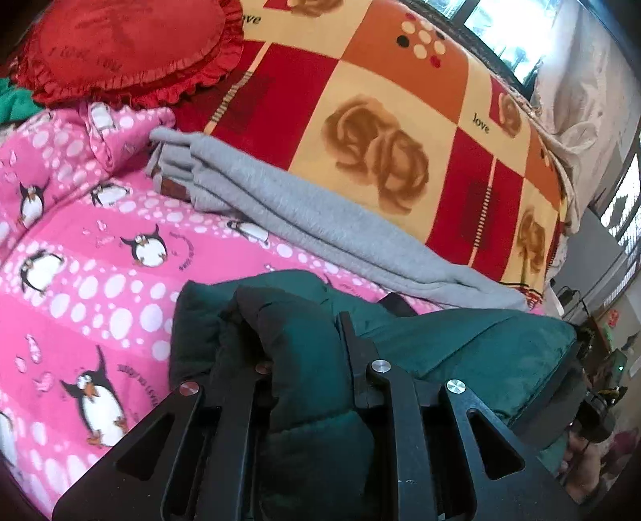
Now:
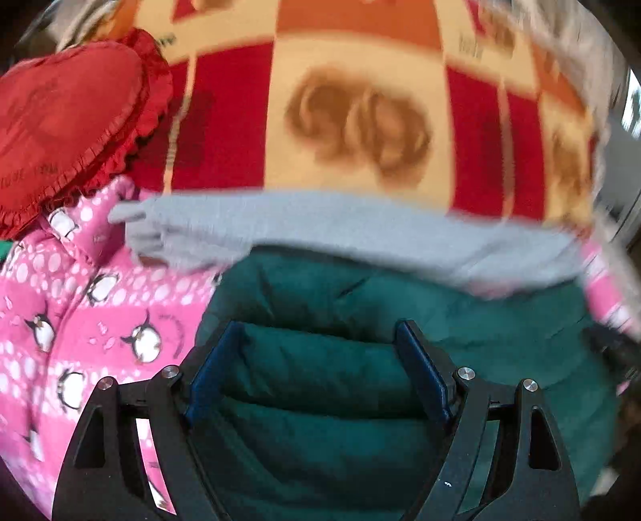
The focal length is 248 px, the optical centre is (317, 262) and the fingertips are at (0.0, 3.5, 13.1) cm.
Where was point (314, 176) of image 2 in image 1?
[331, 176]
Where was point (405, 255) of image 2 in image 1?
[388, 258]
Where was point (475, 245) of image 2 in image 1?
[442, 272]
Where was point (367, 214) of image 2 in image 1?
[366, 220]
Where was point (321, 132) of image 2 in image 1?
[348, 145]
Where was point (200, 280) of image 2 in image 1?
[215, 220]
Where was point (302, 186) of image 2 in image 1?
[319, 181]
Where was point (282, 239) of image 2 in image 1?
[298, 212]
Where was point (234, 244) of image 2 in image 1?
[261, 199]
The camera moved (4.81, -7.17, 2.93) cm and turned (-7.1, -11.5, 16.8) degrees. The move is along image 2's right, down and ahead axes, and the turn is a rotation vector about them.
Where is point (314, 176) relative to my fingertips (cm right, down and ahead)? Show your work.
In image 1: (331, 176)
Lens distortion: small
With the camera's turn undone = (331, 176) rotated by (7.1, 11.5, -16.8) degrees = (351, 130)
Parallax in y = 130 - 176 = -46 px
Pixels from centre = 130 - 262 = -132 px
Depth = (focal length · move down - pixels from centre · move ahead) / parallax = (248 · (-7.17) - (-132) · 2.93) / (-46) = (-1778.16 - (-386.76)) / (-46) = -1391.4 / (-46) = 30.2 cm
Right of the camera ≈ -0.3 cm
Down from the camera ≈ -11.0 cm
From the fingertips = (right, down, depth) - fingertips = (-0.3, -11.0, 30.2) - (0.0, 3.5, 13.1) = (-0.3, -14.5, 17.1) cm
Between the fingers? no
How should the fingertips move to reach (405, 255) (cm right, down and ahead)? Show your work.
In image 1: (388, 258)
Lens distortion: small
With the camera's turn undone = (388, 258) rotated by (7.1, 11.5, -16.8) degrees = (437, 196)
Parallax in y = 196 - 255 = -59 px
Pixels from centre = 196 - 262 = -66 px
Depth = (focal length · move down - pixels from centre · move ahead) / parallax = (248 · (-7.17) - (-66) · 2.93) / (-59) = (-1778.16 - (-193.38)) / (-59) = -1584.78 / (-59) = 26.9 cm
Right of the camera ≈ 10.0 cm
Down from the camera ≈ -0.9 cm
From the fingertips = (right, down, depth) - fingertips = (10.0, -0.9, 26.9) - (0.0, 3.5, 13.1) = (10.0, -4.4, 13.8) cm
Between the fingers? no
